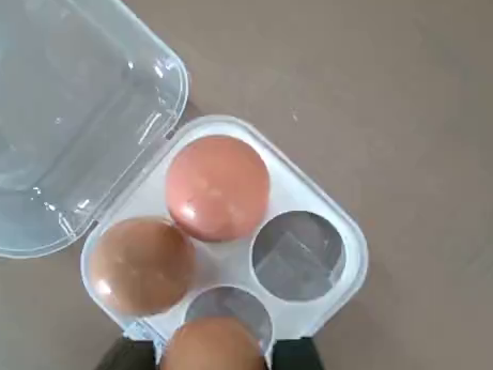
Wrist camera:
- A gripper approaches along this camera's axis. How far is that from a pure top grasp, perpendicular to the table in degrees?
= 3
